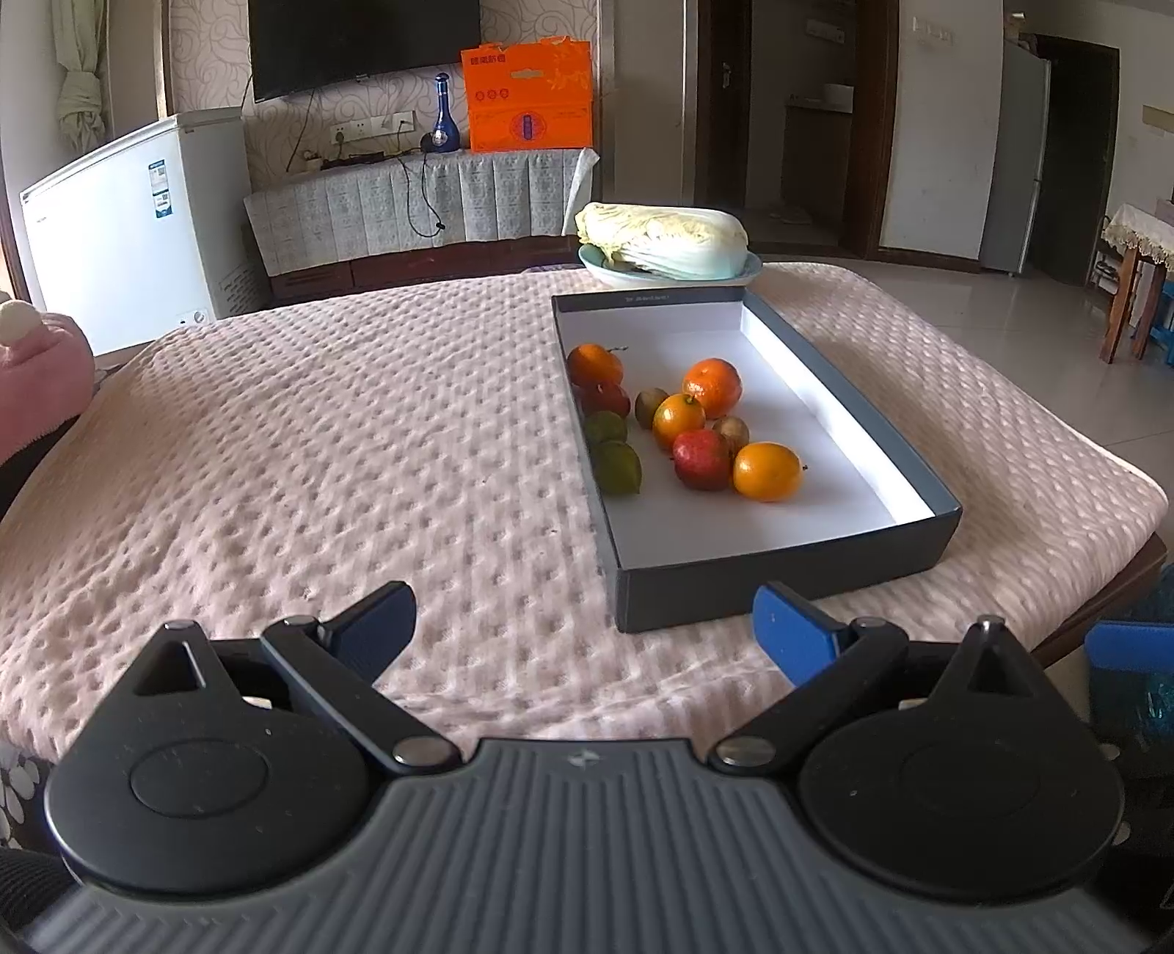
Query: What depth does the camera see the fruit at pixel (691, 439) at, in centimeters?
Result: 29.1
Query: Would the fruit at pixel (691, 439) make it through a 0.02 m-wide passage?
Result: No.
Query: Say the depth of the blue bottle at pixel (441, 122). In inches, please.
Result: 65.9
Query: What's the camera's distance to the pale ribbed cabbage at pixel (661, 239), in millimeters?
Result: 539
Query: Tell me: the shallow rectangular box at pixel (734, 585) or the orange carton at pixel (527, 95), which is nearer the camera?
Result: shallow rectangular box
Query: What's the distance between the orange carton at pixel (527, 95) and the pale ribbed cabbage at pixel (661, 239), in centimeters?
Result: 132.8
